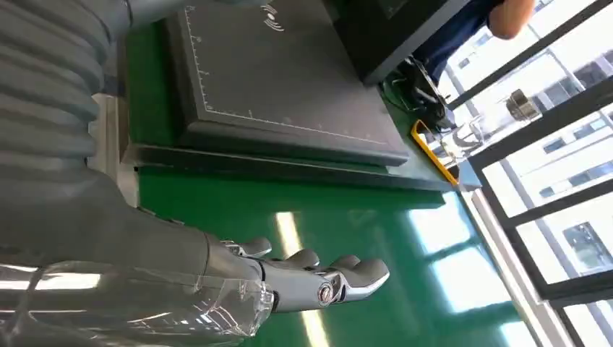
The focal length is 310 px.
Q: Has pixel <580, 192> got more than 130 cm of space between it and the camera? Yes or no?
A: yes
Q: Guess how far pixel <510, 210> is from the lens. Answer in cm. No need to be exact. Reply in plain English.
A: Roughly 294 cm.
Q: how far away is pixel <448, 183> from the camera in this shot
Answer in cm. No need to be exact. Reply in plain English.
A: Roughly 68 cm.
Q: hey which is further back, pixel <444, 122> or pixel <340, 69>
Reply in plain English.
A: Pixel <444, 122>, I'd say.
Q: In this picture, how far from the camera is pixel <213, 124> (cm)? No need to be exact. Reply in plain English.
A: Estimated at 30 cm.
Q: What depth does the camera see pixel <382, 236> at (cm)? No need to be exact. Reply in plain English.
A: I'd say 55 cm.
